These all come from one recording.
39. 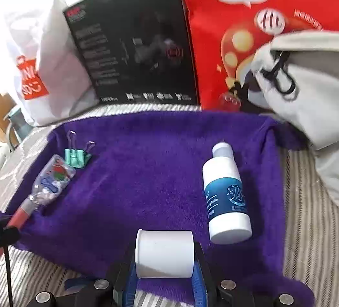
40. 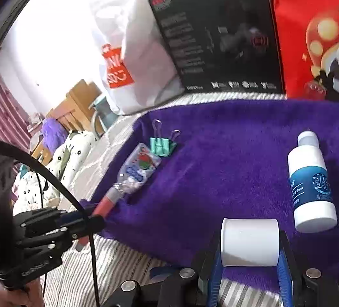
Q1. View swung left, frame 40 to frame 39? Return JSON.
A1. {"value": "no"}

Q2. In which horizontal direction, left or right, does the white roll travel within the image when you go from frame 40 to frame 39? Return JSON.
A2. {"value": "left"}

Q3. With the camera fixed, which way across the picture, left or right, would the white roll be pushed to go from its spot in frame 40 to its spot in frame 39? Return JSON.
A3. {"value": "left"}

